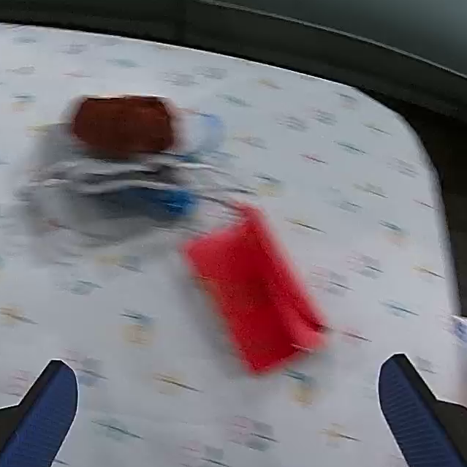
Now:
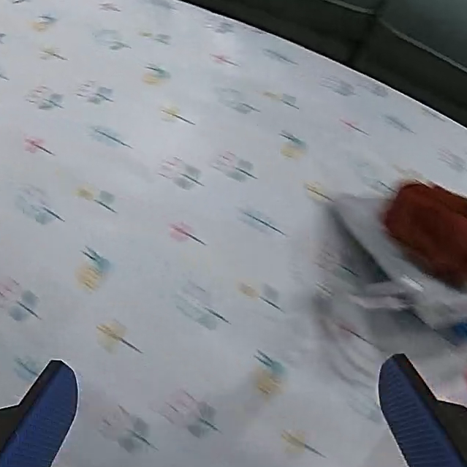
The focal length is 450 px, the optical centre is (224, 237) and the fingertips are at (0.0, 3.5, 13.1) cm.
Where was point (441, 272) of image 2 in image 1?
[94, 151]
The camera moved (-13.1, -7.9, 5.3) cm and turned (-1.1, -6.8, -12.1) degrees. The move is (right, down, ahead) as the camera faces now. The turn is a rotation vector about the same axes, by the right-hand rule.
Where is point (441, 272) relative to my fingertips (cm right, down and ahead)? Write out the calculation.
In image 1: (94, 151)
Lens distortion: too large to triangulate
Estimated depth ≈ 19.1 cm
Right of the camera ≈ 10.0 cm
Down from the camera ≈ 1.6 cm
From the fingertips = (right, down, depth) − fingertips = (10.0, 1.6, 19.1) − (0.0, 3.5, 13.1) = (10.0, -1.9, 6.0) cm
Between the fingers? no
